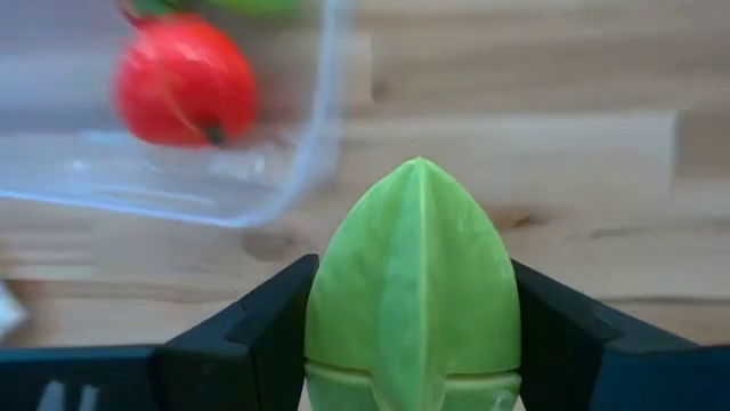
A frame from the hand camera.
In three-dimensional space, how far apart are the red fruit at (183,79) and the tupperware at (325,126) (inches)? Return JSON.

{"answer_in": 2.7}

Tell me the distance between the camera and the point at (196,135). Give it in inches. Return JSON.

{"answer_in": 7.1}

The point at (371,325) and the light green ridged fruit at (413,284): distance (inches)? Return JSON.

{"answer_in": 0.5}

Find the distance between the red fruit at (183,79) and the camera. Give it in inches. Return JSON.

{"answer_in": 6.5}

